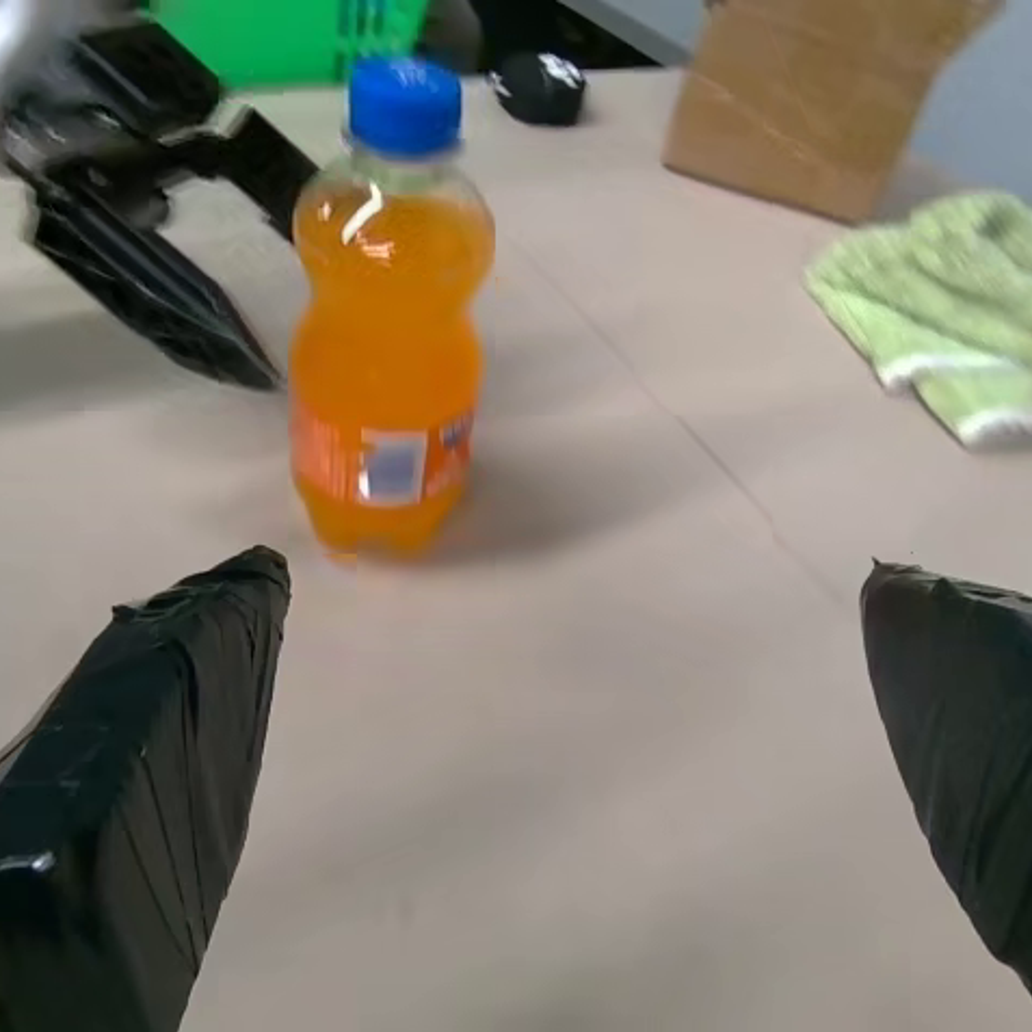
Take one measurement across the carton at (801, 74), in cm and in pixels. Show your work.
Physical size ≈ 13.1 cm
Endpoints: (699, 44), (921, 111)
Size in the image = √((921 - 699)² + (111 - 44)²) = 232 px
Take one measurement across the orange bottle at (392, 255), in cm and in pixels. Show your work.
Physical size ≈ 14.3 cm
Endpoints: (381, 548), (400, 59)
Size in the image = √((400 - 381)² + (548 - 59)²) = 489 px
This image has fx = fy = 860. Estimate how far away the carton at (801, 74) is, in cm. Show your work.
Depth = focal length × physical size / size in the image = 860 × 13.1 / 232 = 48.6 cm
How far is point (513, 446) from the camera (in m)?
0.340
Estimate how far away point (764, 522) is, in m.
0.333
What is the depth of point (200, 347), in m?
0.254
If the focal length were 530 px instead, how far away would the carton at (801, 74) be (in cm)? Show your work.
Depth = focal length × physical size / size in the image = 530 × 13.1 / 232 = 29.9 cm
